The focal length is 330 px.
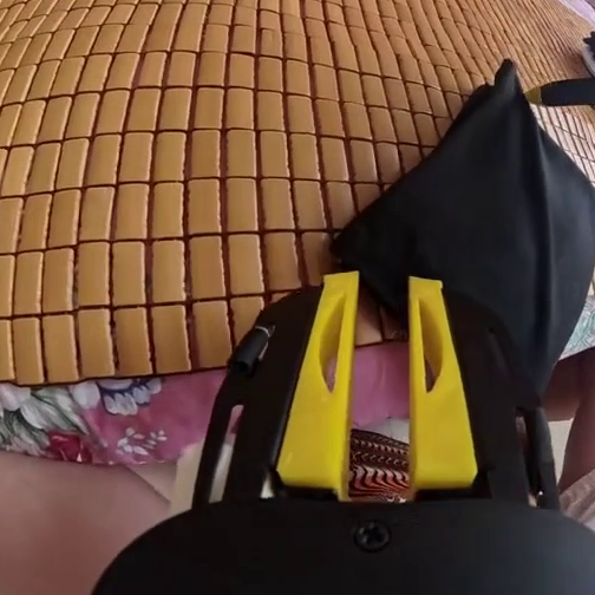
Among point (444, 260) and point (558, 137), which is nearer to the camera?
point (444, 260)

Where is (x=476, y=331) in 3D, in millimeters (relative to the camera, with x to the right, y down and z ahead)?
(50, 10, 85)

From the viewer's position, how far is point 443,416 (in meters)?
0.068

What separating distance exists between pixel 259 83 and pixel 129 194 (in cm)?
13.1

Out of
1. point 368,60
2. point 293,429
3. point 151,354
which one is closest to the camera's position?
point 293,429

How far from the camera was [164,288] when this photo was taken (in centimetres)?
19.6

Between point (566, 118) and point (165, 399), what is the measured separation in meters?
0.586

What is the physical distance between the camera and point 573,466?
0.273 metres

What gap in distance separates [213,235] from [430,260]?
14.8cm

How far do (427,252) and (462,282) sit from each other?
3.6 centimetres

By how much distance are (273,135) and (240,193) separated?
55 millimetres

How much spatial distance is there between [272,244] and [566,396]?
0.507 meters

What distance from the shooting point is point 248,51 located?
0.237 m

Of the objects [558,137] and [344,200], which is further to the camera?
[558,137]

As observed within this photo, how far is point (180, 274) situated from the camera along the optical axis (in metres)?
0.200

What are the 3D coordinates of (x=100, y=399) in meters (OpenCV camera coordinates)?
(-0.121, 0.061, 0.184)

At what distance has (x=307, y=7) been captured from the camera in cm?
26.7

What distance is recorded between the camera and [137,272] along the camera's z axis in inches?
7.67

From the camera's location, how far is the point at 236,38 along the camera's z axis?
236 millimetres

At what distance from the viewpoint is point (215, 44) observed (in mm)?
231

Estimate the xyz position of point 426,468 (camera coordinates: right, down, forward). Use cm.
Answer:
(2.5, 3.5, 6.0)

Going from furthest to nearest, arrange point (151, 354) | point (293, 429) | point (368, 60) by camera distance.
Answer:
point (368, 60), point (151, 354), point (293, 429)
